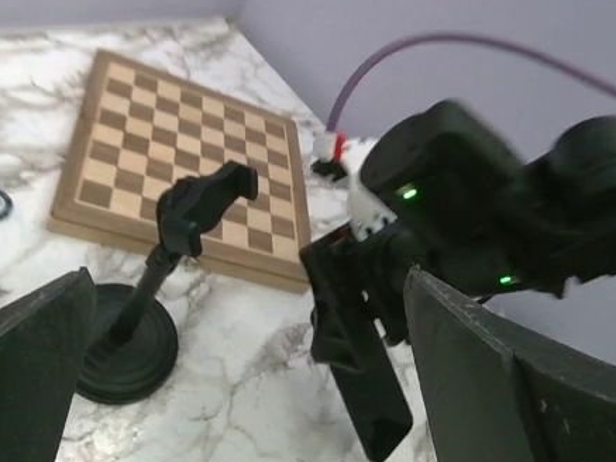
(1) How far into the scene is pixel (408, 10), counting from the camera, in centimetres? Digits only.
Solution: 78.8
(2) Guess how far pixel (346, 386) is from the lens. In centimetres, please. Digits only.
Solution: 47.0
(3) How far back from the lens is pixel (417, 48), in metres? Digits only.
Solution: 0.798
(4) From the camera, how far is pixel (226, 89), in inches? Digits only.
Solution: 31.9
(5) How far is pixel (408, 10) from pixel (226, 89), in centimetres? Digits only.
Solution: 28.5
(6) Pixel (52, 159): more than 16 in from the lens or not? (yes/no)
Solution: Yes
